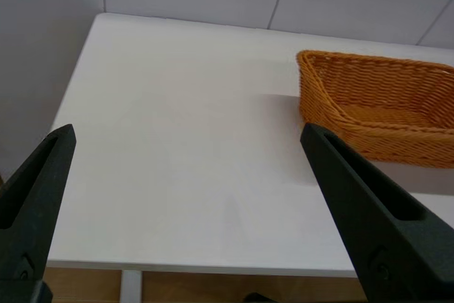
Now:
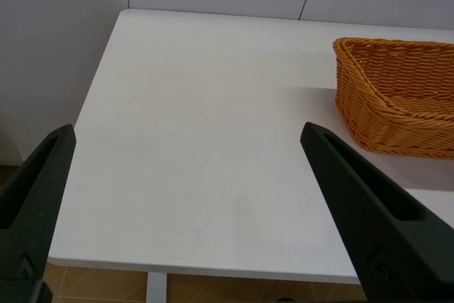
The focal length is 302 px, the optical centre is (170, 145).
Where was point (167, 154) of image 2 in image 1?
[142, 158]
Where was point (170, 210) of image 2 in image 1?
[144, 211]
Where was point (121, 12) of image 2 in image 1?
[97, 16]
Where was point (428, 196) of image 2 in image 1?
hidden
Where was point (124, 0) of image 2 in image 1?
[100, 3]
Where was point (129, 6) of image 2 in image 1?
[105, 10]
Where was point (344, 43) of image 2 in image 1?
[306, 56]
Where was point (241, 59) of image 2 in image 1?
[213, 66]
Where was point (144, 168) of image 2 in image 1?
[119, 171]
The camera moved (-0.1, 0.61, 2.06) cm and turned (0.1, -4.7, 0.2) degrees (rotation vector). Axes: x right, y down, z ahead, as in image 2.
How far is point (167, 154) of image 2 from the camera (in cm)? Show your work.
Match in image 1: (142, 158)
Lens distortion: small
Corrected for the turn = (142, 158) rotated by (-0.1, 4.7, -0.2) degrees = (167, 159)
Shift in y = 159 - 154 = 5 px, too small to triangulate
Depth by eye ≈ 37.9 cm
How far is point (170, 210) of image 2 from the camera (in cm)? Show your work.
Match in image 1: (144, 211)
Lens distortion: small
Corrected for the turn = (144, 211) rotated by (-0.1, 4.7, -0.2) degrees = (169, 211)
Shift in x = 169 - 170 = -1 px, too small to triangulate
Depth by eye ≈ 32.3 cm
